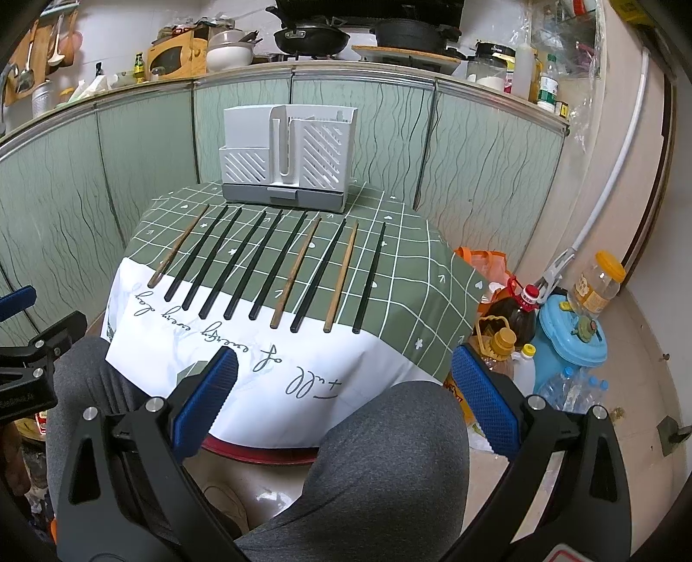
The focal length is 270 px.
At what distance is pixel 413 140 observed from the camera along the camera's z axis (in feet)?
2.319

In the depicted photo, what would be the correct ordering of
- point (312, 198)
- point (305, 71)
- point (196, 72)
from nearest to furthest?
point (312, 198), point (305, 71), point (196, 72)

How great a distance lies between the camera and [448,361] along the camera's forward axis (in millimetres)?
367

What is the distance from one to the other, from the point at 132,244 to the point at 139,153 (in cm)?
58.6

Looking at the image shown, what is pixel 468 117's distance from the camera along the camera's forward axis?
23.73 inches

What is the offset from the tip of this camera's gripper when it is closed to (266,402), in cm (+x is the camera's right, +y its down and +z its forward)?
(-6.8, 7.2, 7.5)

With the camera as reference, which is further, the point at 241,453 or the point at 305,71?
the point at 305,71

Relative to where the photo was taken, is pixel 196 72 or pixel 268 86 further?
pixel 196 72

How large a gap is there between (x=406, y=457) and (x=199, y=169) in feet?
3.932

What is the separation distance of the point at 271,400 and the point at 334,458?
81 mm

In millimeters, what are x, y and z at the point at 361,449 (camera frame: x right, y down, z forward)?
(16, 153, 199)

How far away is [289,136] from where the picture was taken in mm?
385

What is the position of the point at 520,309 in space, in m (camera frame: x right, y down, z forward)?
(0.444, 0.083, 0.557)

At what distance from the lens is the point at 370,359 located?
265 millimetres

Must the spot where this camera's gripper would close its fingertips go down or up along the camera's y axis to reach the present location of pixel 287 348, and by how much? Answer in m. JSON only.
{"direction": "down", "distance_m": 0.031}

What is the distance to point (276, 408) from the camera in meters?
0.206

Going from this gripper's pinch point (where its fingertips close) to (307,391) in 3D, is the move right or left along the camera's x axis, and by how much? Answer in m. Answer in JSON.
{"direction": "left", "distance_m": 0.033}

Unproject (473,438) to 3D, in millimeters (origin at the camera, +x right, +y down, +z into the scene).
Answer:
(346, 428, 544)

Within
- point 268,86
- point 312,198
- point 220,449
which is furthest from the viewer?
point 268,86

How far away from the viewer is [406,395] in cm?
24.8

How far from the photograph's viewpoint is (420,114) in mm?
653

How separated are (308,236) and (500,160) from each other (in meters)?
0.656

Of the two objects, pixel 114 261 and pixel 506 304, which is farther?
pixel 114 261

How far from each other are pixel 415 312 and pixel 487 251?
0.687 metres

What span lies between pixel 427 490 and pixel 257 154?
51.1cm

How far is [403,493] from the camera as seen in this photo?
154 millimetres

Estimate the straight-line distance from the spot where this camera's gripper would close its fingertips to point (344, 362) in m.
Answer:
0.126
